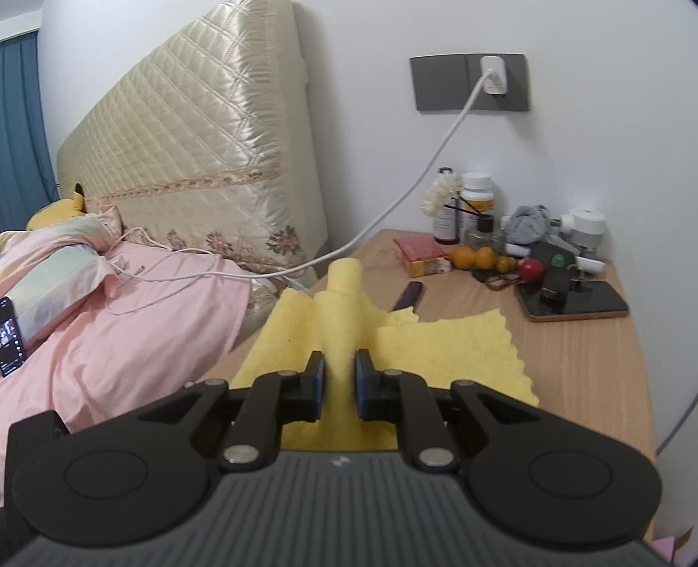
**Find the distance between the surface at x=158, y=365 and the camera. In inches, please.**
13.5 inches

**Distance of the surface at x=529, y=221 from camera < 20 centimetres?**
no

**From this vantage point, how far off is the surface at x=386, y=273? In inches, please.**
16.2 inches

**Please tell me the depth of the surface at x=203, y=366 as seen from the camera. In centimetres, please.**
38.2 centimetres

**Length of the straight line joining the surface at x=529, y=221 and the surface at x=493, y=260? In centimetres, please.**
7.5 centimetres

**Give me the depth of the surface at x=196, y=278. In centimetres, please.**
48.9 centimetres

